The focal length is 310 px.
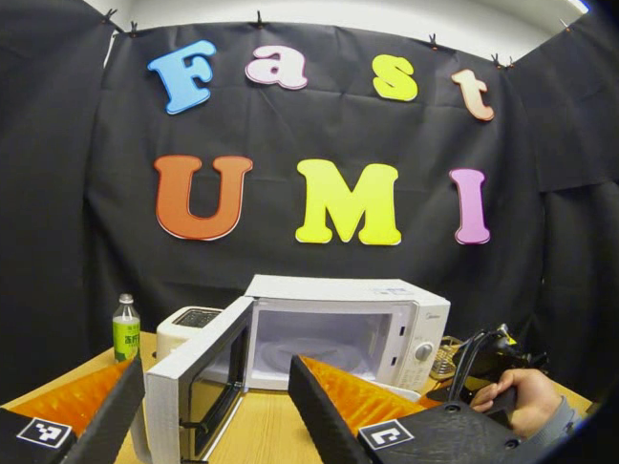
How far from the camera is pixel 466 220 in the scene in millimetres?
980

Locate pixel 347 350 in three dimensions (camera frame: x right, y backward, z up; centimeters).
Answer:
(10.3, -67.3, -31.3)

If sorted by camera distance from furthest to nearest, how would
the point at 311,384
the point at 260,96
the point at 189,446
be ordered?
the point at 260,96 → the point at 189,446 → the point at 311,384

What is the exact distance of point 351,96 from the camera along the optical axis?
100.2 centimetres

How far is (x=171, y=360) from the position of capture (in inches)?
8.94

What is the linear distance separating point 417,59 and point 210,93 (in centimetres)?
89.0

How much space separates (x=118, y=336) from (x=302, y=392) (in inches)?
21.78

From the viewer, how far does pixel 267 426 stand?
1.364 ft

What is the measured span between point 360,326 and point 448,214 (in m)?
0.547

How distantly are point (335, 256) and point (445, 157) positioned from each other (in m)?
0.579

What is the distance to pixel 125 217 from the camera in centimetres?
80.4

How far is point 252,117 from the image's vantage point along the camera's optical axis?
0.942 m

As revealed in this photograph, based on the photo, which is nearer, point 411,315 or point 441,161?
point 411,315

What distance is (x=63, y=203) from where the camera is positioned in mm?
689

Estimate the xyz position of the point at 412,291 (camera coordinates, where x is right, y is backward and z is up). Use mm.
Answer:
(227, -625, -142)

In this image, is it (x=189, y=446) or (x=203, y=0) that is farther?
(x=203, y=0)

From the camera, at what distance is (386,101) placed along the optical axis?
1.019 meters

